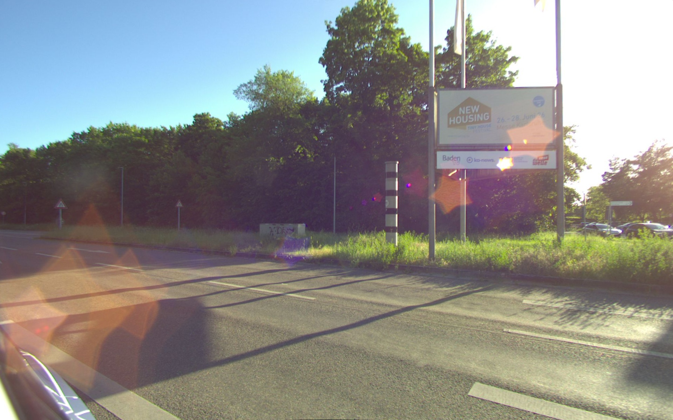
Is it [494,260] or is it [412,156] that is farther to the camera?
[412,156]

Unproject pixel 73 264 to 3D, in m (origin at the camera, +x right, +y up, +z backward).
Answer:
(-8.60, -1.79, -11.67)

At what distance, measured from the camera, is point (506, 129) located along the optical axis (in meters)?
9.01

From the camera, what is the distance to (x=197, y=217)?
40550 millimetres

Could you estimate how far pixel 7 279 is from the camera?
28.9 ft

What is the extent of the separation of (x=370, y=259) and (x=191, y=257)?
23.9 ft

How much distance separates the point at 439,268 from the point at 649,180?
226 feet

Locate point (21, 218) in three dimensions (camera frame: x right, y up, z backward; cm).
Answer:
(-6168, -190, -6956)

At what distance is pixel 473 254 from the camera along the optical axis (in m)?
8.58

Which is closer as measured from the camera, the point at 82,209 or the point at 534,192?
the point at 534,192

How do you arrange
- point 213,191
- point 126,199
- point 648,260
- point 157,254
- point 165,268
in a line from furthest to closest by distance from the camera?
point 126,199, point 213,191, point 157,254, point 165,268, point 648,260

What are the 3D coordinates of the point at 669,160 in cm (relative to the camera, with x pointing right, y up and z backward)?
(5430, 748, -5613)

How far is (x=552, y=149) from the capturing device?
29.2 ft

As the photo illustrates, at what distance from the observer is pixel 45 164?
224ft

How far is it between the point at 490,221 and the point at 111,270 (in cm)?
2520

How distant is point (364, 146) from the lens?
32.4 m

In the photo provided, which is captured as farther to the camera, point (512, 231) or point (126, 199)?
point (126, 199)

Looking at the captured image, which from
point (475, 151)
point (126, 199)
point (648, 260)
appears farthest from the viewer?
point (126, 199)

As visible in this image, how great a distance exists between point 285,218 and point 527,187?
67.9ft

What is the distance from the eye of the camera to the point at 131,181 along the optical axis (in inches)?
1960

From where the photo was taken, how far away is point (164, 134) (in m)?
59.4

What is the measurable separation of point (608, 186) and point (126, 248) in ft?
236

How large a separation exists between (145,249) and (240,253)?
21.4ft
